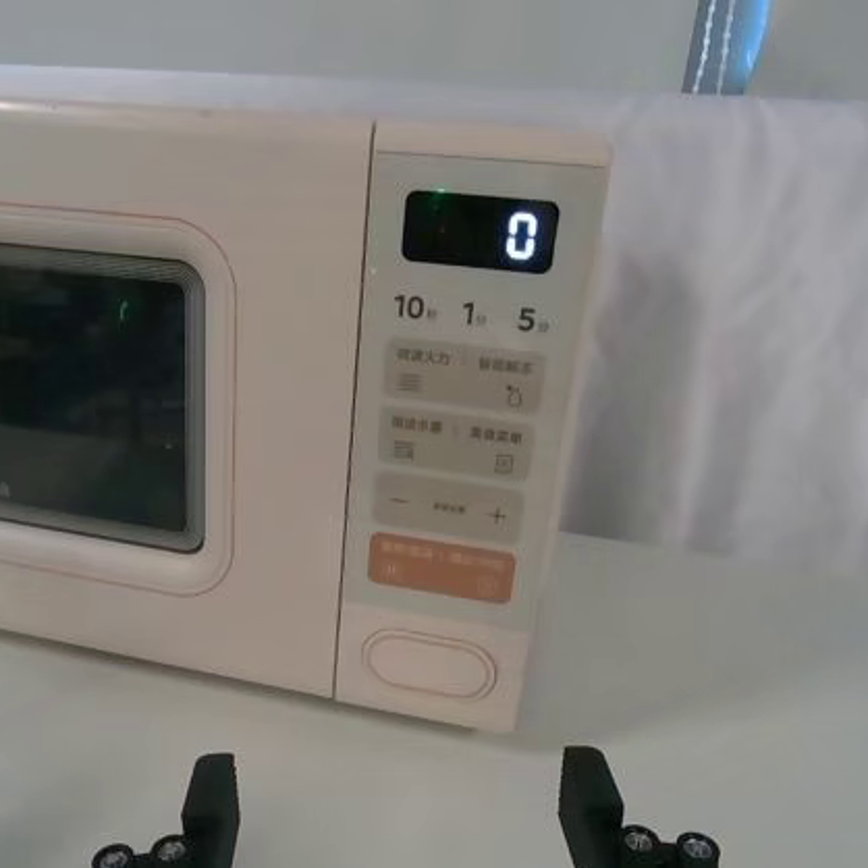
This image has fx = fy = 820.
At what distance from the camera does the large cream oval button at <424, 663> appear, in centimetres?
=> approx. 34.8 cm
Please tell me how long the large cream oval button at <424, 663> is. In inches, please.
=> approx. 2.2 in
